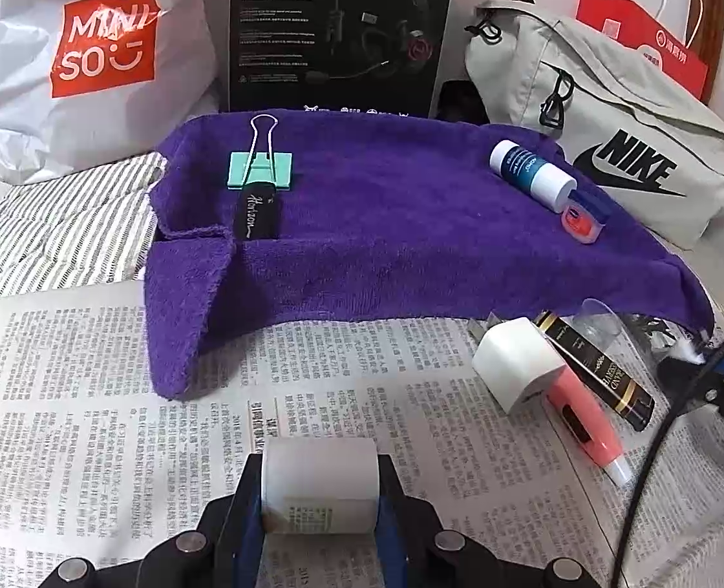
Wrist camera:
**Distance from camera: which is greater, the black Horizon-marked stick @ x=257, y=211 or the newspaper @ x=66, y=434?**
The black Horizon-marked stick.

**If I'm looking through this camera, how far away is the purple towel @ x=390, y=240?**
16 cm.

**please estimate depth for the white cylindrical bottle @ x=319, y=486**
9 cm.

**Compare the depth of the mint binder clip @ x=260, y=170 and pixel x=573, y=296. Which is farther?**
The mint binder clip @ x=260, y=170.

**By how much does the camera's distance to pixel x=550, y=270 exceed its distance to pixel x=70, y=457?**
8 cm.

